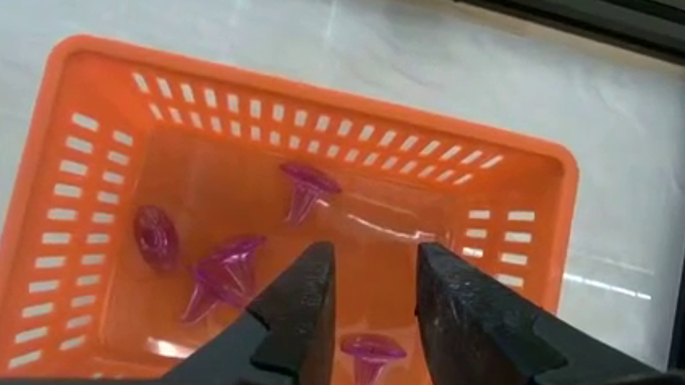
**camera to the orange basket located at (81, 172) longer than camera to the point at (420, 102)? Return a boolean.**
false

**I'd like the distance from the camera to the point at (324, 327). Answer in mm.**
77 mm

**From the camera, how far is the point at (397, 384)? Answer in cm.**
19.9 cm

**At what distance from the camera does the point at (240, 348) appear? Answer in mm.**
64 mm

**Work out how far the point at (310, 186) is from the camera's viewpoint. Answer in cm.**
19.9 cm

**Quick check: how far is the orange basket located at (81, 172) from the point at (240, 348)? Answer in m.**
0.120 m

